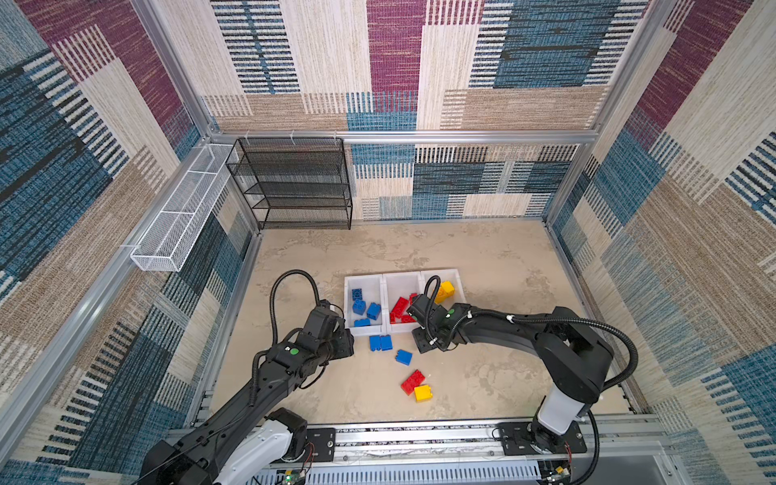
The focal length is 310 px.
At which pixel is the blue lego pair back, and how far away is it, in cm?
(382, 343), 90.3 cm
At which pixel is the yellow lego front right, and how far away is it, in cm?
(423, 392), 80.6 cm
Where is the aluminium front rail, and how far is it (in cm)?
(636, 444), 75.5 cm
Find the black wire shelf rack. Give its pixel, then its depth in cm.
(288, 183), 111.4 cm
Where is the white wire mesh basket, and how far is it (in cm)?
(172, 234), 73.7 cm
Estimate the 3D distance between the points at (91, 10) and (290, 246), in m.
0.749
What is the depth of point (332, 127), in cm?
95.2
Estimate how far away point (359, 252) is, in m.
1.130
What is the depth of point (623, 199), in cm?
86.8
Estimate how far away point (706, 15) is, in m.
0.633
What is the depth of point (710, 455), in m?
0.658
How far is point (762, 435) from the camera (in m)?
0.562
